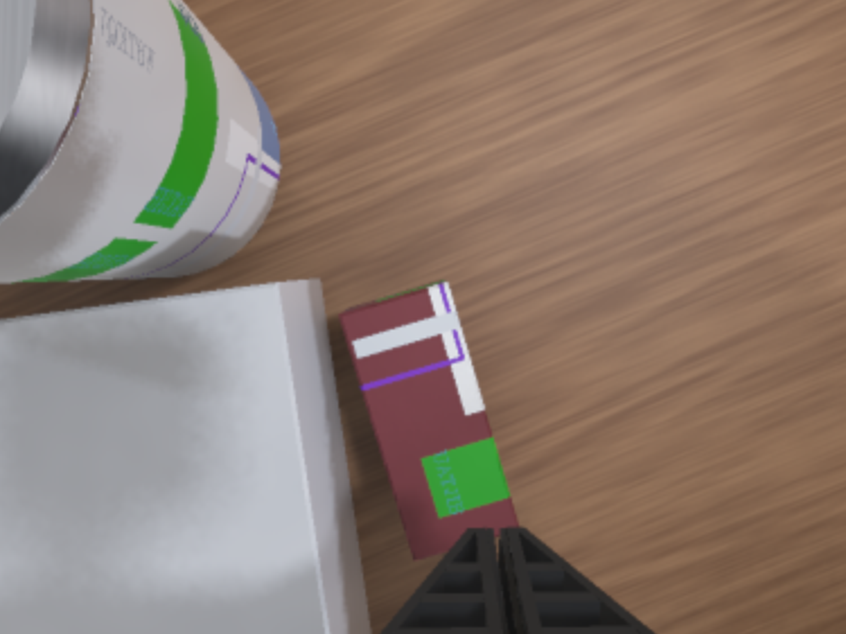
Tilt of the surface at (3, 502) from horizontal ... 0°
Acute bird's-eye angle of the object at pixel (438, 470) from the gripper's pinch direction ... 75°
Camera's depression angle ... 86°
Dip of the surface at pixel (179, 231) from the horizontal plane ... 90°
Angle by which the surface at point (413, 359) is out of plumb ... 90°
